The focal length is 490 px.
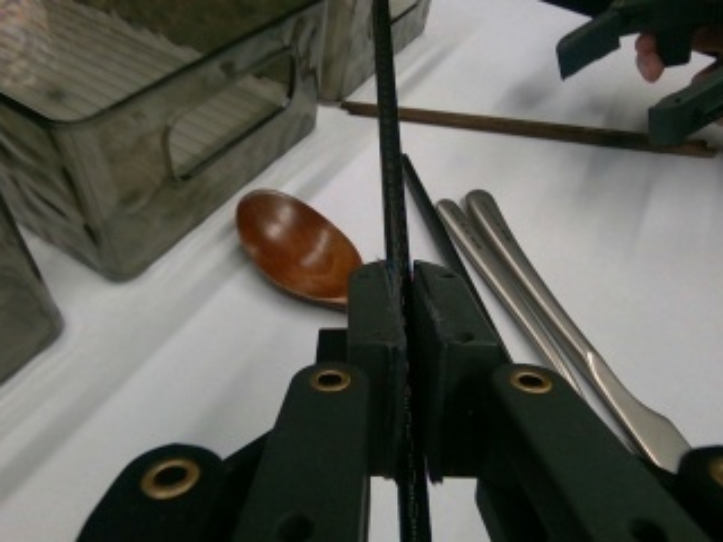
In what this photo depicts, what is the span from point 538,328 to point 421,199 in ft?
0.29

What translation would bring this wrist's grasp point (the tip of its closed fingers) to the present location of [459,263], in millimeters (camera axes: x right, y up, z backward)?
(37, 11, -116)

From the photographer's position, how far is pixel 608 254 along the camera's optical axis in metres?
0.25

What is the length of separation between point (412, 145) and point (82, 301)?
19.2cm

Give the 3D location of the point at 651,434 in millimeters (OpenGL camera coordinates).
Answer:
(110, -62, -185)

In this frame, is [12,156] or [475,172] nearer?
[12,156]

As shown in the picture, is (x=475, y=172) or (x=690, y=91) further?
(x=475, y=172)

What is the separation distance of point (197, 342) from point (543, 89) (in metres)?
0.30

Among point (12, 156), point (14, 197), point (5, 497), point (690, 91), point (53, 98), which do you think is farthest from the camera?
point (53, 98)

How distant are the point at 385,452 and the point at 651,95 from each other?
1.303 ft

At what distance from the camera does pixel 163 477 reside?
57 millimetres

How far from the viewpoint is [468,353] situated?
0.07 metres

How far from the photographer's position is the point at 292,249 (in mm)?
205

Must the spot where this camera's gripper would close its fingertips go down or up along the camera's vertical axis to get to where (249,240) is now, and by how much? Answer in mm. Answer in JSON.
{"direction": "up", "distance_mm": 20}

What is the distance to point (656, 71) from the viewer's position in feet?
0.97

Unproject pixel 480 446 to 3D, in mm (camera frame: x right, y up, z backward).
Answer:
(19, -28, -77)

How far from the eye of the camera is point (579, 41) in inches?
11.43

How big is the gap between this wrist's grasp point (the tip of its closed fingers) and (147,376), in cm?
11.1

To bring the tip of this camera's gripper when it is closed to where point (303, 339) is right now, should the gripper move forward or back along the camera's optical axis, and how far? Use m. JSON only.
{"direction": "forward", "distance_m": 0.082}

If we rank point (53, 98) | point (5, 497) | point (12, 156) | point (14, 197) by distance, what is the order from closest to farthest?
point (5, 497), point (12, 156), point (14, 197), point (53, 98)

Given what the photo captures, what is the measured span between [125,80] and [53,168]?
15.8 cm

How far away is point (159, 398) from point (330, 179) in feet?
0.46

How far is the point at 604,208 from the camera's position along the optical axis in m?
0.28

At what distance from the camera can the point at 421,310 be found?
3.50 inches

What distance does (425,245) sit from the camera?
0.24 metres

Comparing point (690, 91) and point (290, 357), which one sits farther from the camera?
point (690, 91)

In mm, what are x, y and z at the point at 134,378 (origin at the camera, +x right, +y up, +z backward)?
(-82, -39, -176)
